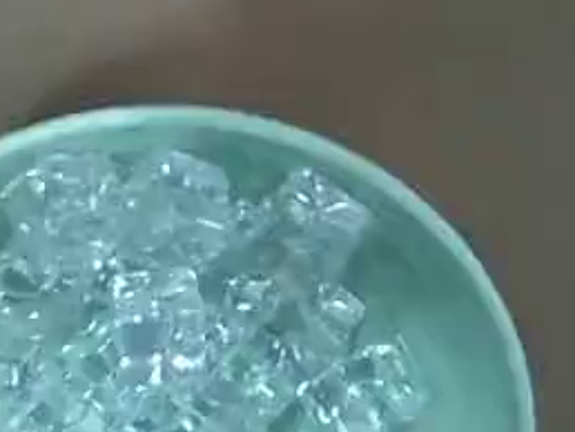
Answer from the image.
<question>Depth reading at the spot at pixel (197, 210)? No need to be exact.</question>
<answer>Approximately 18 cm.</answer>
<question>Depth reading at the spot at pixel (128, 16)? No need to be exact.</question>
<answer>Approximately 19 cm.</answer>
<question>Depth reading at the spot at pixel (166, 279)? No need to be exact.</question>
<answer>Approximately 19 cm.</answer>
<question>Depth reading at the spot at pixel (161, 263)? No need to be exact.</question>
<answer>Approximately 19 cm.</answer>
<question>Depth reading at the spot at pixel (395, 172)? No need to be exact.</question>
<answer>Approximately 21 cm.</answer>
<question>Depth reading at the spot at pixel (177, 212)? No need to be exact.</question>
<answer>Approximately 18 cm.</answer>
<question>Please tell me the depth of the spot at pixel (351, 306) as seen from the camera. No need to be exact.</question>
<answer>19 cm from the camera.</answer>
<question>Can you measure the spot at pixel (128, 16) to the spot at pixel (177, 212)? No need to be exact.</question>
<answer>My estimate is 5 cm.</answer>
